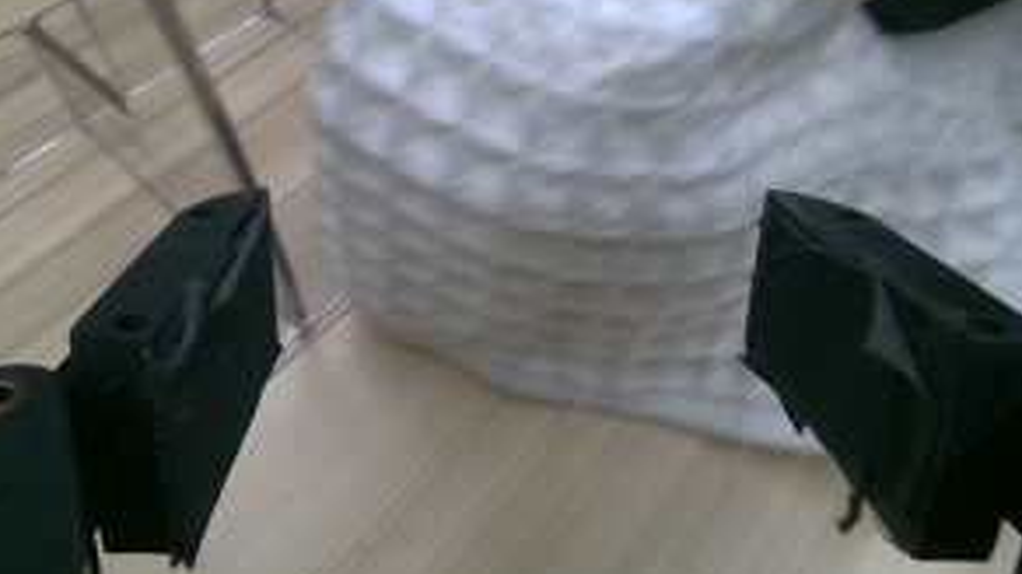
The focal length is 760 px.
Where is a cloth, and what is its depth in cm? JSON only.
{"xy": [617, 99], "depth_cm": 13.0}
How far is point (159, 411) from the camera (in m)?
0.068
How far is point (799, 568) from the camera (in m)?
0.156
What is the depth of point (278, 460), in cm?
18.0
